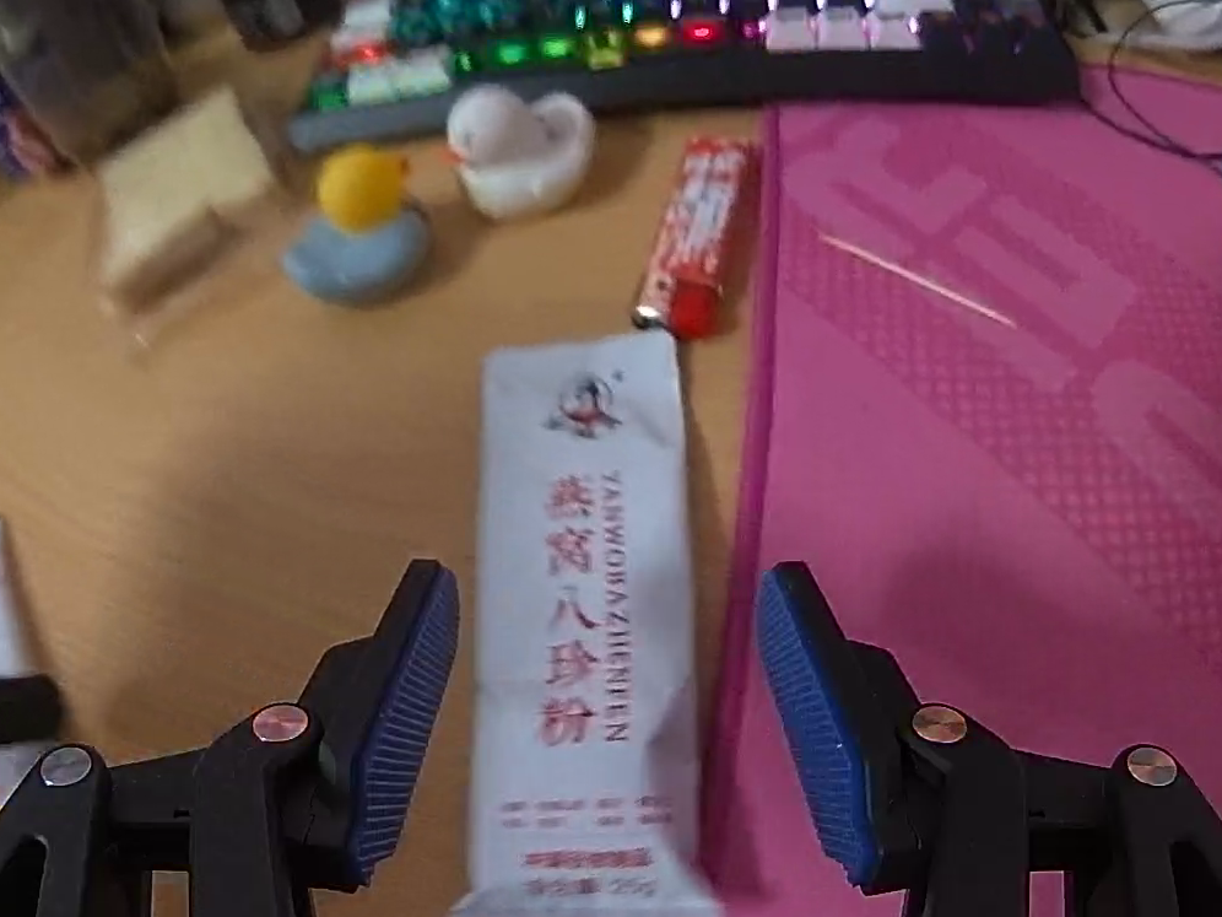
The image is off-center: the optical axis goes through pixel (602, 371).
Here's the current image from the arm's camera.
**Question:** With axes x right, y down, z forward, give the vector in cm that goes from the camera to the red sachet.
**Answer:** (3.0, -4.1, 21.3)

